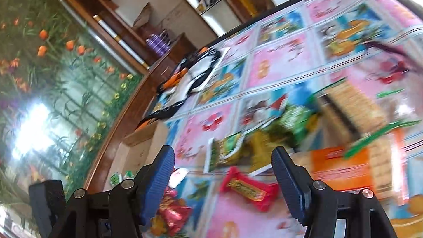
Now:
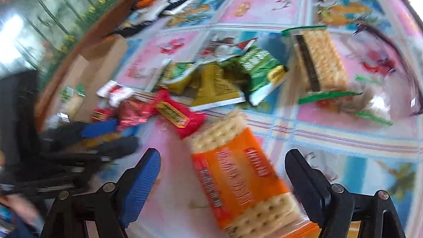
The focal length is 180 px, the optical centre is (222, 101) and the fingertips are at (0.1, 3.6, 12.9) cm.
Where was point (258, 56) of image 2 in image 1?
[295, 113]
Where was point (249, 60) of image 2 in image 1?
[289, 119]
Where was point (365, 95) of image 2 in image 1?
[391, 109]
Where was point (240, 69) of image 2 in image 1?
[283, 130]
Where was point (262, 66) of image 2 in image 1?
[301, 120]
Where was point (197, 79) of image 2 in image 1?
[246, 147]
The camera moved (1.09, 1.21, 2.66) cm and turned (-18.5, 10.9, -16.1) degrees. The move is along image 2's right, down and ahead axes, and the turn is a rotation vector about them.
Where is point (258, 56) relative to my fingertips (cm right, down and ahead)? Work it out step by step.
In image 1: (295, 113)
Lens distortion: too large to triangulate
Estimated depth ≈ 16.5 cm
Right of the camera ≈ 3.4 cm
Down from the camera ≈ -4.3 cm
Offset = (right, down, depth) - fingertips = (3.4, -4.3, 16.5) - (0.1, 3.6, 12.9) = (3.3, -7.9, 3.6) cm
Between the fingers? no
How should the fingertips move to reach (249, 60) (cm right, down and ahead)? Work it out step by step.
In image 1: (289, 119)
Lens distortion: too large to triangulate
Estimated depth ≈ 16.5 cm
Right of the camera ≈ 2.6 cm
Down from the camera ≈ -3.9 cm
Offset = (right, down, depth) - fingertips = (2.6, -3.9, 16.5) - (0.1, 3.6, 12.9) = (2.5, -7.5, 3.6) cm
Between the fingers? no
